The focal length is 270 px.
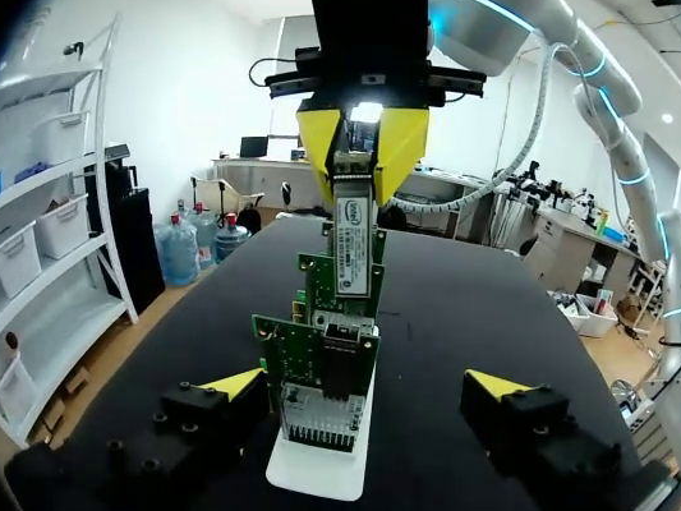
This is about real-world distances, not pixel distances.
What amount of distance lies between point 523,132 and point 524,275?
2744 mm

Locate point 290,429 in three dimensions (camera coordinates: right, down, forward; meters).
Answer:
(-0.038, 0.121, 0.158)

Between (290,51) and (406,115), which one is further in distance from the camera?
(290,51)

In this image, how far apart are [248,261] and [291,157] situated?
220.9cm

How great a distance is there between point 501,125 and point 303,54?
3081 mm

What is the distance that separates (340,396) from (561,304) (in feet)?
6.710

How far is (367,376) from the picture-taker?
13.0 centimetres

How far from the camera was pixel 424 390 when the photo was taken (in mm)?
258

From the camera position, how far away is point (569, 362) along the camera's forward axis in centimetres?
28.1

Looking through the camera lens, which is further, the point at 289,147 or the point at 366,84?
the point at 289,147

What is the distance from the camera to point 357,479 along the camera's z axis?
0.532 ft

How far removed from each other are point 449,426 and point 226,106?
3.169 m

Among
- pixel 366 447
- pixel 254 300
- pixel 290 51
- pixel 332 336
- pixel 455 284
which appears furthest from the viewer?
pixel 290 51

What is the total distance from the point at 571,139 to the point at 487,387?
3.515 metres

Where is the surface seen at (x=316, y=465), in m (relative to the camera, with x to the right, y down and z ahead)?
(-0.025, 0.172, 0.172)

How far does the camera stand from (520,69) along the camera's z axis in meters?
1.982

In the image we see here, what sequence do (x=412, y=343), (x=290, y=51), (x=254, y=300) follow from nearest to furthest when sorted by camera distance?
(x=412, y=343)
(x=254, y=300)
(x=290, y=51)

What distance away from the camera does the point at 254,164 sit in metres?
2.384

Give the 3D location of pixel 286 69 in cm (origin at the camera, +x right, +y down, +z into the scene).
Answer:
(-67.9, -220.5, 258.8)

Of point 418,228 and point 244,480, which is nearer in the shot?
point 244,480

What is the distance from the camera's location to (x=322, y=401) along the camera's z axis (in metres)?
0.138

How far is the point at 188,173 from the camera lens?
2.158m

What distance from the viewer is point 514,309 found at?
0.409 meters
